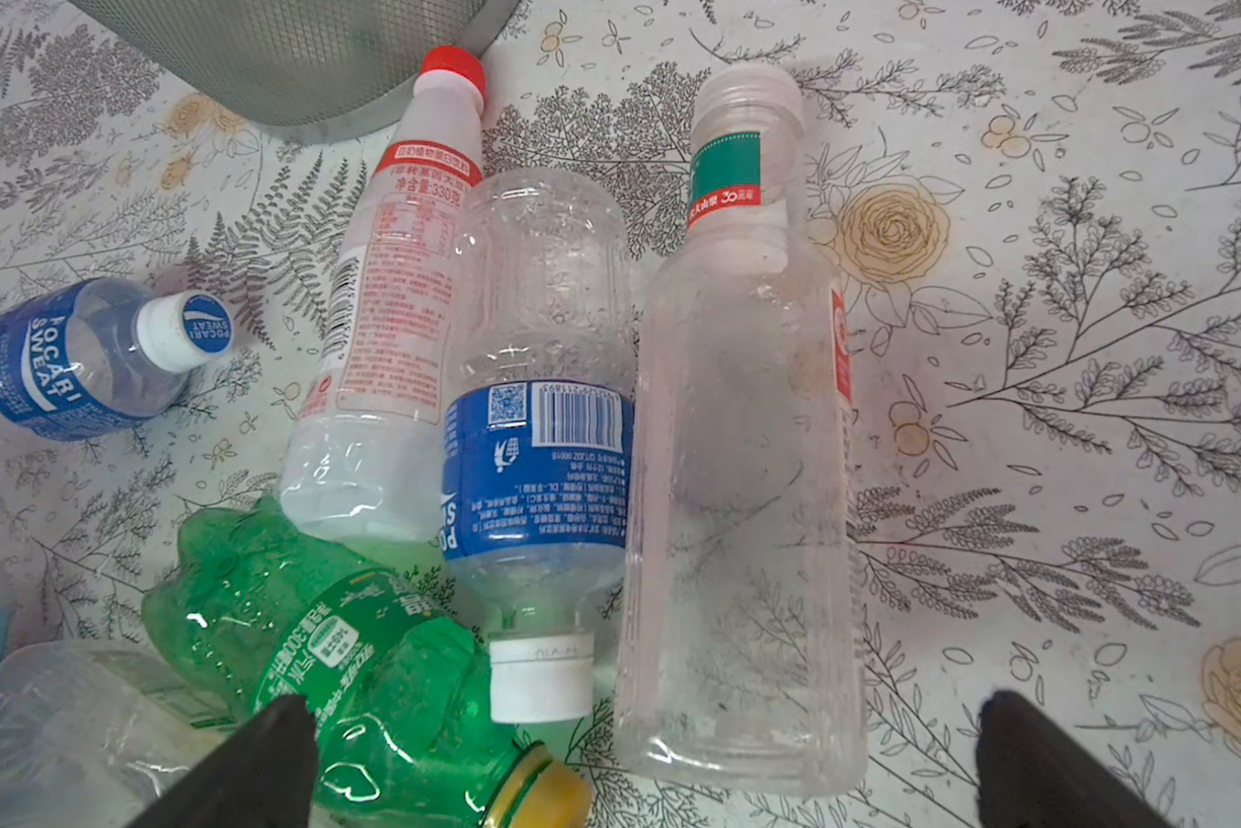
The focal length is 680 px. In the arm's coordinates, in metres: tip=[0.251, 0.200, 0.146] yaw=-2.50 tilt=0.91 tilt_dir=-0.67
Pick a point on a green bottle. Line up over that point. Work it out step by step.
Green bottle: at (361, 660)
Where the gripper would land: (738, 704)
Offset right in the image ≈ -0.110 m
Offset up in the image ≈ 0.010 m
Image right, in the arm's axes = (cos(yaw), sin(yaw)) = (cos(-2.50), sin(-2.50)) = (-0.801, -0.598)
Image up, in the arm's axes = (-sin(yaw), cos(yaw)) = (0.598, -0.801)
Move = offset right × image right + offset up × image up = -0.110 × (-0.801, -0.598) + 0.010 × (0.598, -0.801) = (0.094, 0.058) m
New position = tip + move = (0.251, 0.200) + (0.094, 0.058) = (0.345, 0.258) m
Length of the move = √(0.094² + 0.058²) = 0.110 m
Lined up to begin with (within 0.02 m)? 0.110 ≥ 0.02, so no
